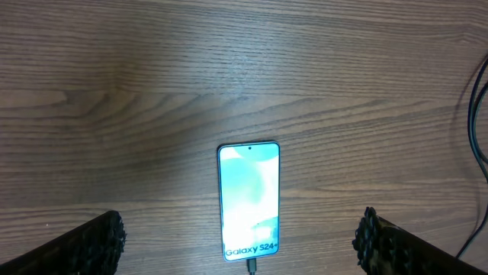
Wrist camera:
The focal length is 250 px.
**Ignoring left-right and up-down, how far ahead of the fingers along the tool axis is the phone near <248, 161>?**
About 181 millimetres along the axis.

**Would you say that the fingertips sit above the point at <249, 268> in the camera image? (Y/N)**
Y.

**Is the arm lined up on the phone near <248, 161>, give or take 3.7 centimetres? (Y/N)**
N.

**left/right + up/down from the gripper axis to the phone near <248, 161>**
You'd move 4 millimetres to the right and 82 millimetres down.

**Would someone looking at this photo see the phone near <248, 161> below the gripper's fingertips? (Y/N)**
N.

